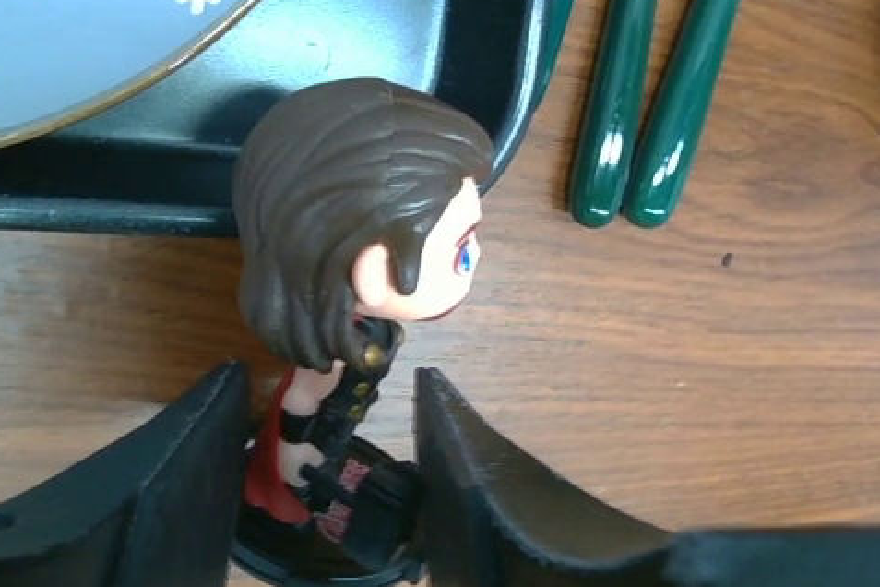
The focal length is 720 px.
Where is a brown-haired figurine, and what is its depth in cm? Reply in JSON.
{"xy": [360, 174], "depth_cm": 11.5}
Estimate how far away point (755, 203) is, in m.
0.227
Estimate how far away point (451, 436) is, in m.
0.101
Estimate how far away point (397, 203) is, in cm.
11.6
